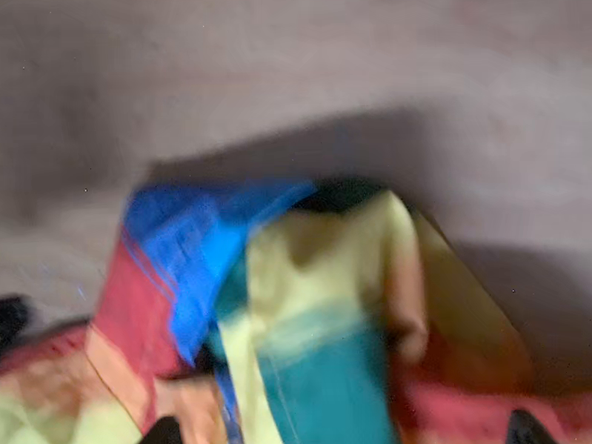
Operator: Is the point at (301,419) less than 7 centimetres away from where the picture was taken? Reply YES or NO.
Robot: NO
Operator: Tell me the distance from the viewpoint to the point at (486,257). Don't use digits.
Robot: Twenty-one centimetres
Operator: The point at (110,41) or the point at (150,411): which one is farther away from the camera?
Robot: The point at (110,41)
